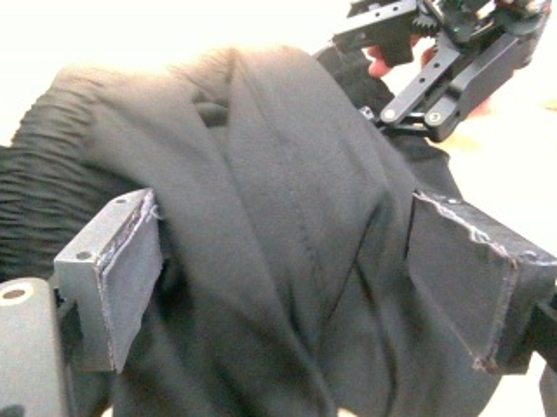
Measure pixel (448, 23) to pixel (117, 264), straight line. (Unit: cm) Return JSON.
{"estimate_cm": 21.3}
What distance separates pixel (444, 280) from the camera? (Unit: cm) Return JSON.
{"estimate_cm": 9.2}
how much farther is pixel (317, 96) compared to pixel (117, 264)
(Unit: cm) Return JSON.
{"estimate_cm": 7.7}
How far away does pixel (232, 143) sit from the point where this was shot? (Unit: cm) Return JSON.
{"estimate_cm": 13.3}
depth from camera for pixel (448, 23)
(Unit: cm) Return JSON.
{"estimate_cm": 20.8}
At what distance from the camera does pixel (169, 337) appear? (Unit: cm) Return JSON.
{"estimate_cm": 11.9}
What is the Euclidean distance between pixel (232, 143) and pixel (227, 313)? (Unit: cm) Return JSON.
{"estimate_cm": 5.8}
